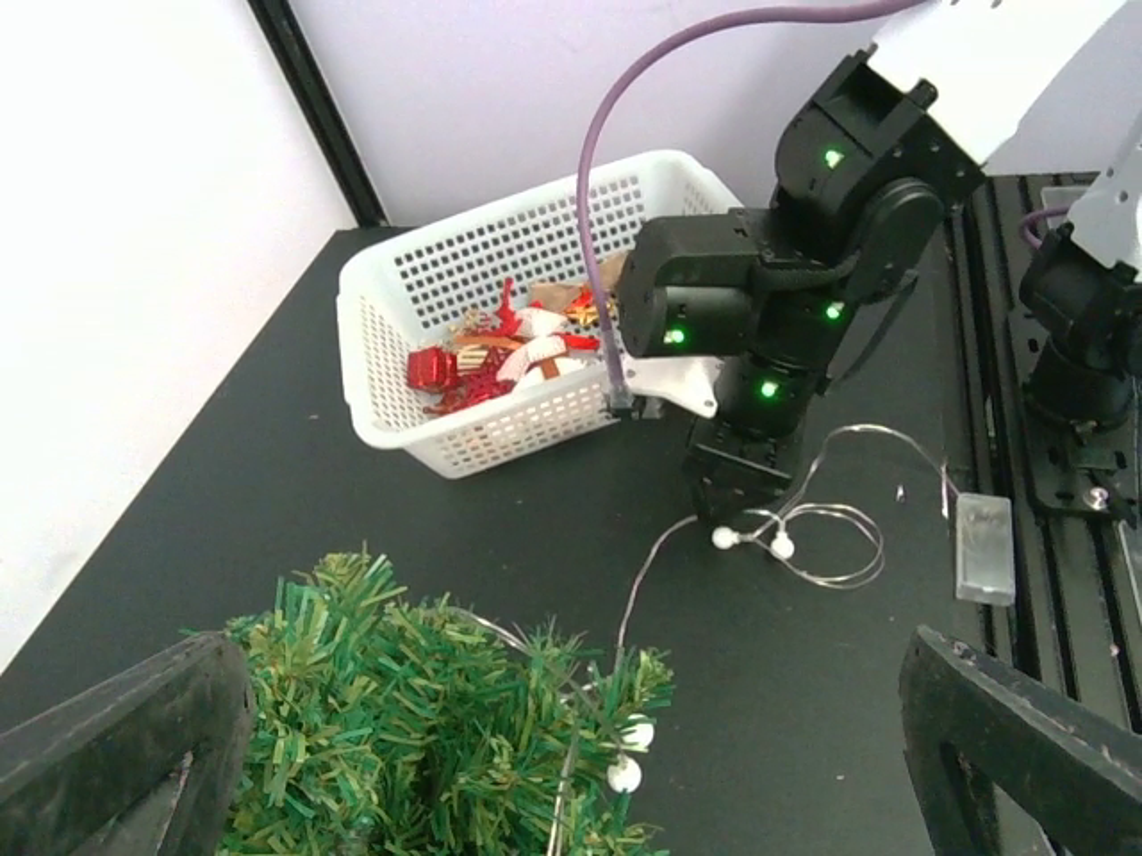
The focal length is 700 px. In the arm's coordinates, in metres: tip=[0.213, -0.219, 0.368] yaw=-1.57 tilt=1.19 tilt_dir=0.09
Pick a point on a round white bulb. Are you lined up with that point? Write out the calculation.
Round white bulb: pixel (628, 767)
Going straight down, the gripper lands: below the image
Offset right in the image ≈ -0.030 m
Offset up in the image ≈ 0.061 m
Image right, in the arm's axes = (cos(yaw), sin(yaw)) = (cos(-1.57), sin(-1.57)) = (0.001, -1.000)
Image up, in the arm's axes = (-sin(yaw), cos(yaw)) = (1.000, 0.001)
Move = offset right × image right + offset up × image up = -0.030 × (0.001, -1.000) + 0.061 × (1.000, 0.001) = (0.061, 0.030) m
Target = tip + move = (0.213, -0.219) + (0.061, 0.030) = (0.274, -0.189) m
Distance to move = √(0.061² + 0.030²) = 0.068 m
Lined up (within 0.02 m)? 0.068 ≥ 0.02, so no
